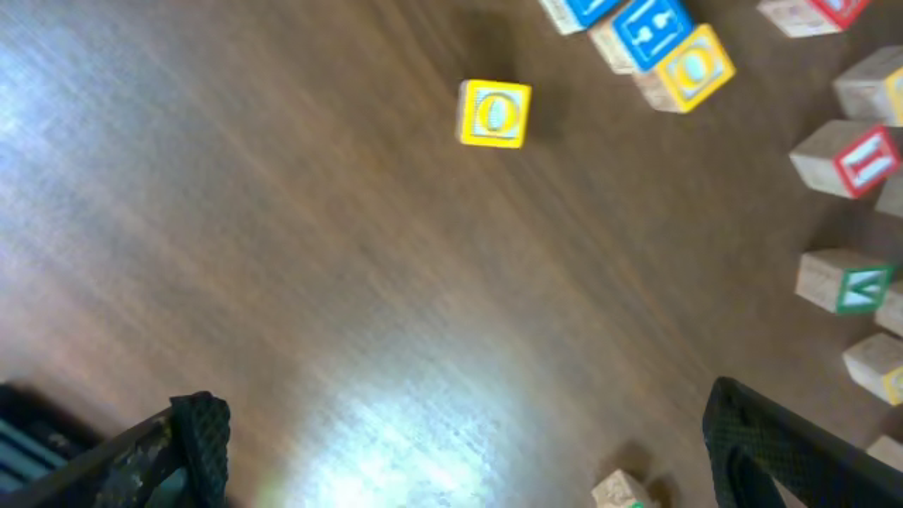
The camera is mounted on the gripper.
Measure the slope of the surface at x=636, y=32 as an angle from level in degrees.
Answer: 2 deg.
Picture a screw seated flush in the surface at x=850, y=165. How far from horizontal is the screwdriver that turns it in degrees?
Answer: 83 deg.
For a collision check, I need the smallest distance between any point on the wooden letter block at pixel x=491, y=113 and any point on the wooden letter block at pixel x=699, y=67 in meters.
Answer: 0.06 meters.
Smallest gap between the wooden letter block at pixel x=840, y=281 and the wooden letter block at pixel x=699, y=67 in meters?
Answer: 0.14 meters.
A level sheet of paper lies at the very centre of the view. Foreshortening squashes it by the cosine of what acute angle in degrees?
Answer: 20 deg.
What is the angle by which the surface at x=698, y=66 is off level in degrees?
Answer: 1 deg.
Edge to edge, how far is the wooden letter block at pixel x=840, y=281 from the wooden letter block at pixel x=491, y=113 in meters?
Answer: 0.21 meters.
